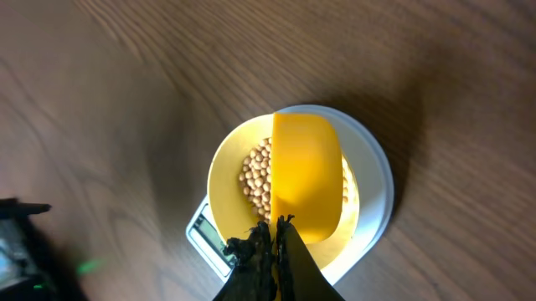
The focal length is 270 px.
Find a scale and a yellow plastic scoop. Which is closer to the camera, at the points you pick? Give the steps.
Scale: pixel (360, 145), depth ≈ 21.1 cm
Yellow plastic scoop: pixel (306, 147), depth ≈ 11.8 cm
Comparison: 11.8 < 21.1
Answer: yellow plastic scoop
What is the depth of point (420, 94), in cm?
22.7
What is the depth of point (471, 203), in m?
0.214
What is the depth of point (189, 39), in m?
0.329
